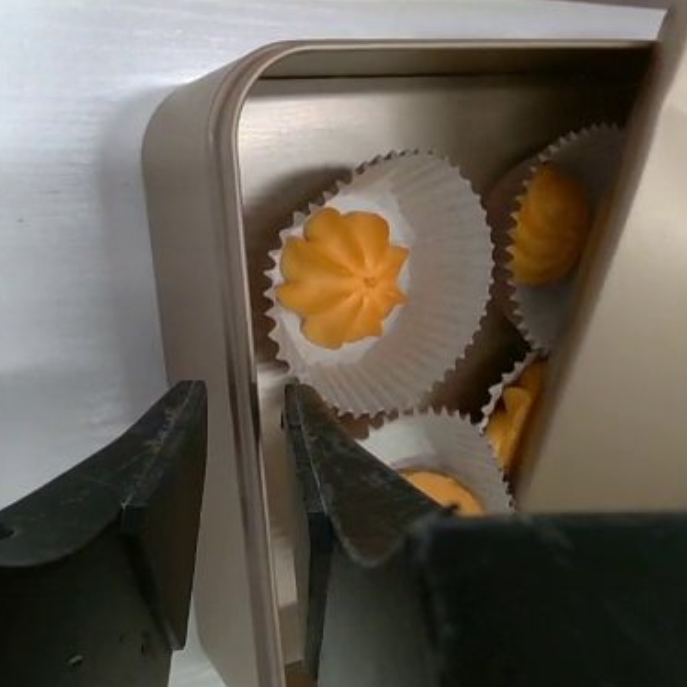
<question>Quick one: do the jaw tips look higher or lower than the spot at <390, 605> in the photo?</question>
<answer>Higher</answer>
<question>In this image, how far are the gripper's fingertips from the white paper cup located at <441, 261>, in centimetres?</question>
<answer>Around 10.3 cm</answer>
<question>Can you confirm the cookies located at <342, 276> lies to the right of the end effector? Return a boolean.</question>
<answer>True</answer>
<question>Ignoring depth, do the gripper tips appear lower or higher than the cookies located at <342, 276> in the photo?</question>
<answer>Lower</answer>
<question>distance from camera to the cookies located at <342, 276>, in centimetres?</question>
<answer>Around 21.5 cm</answer>
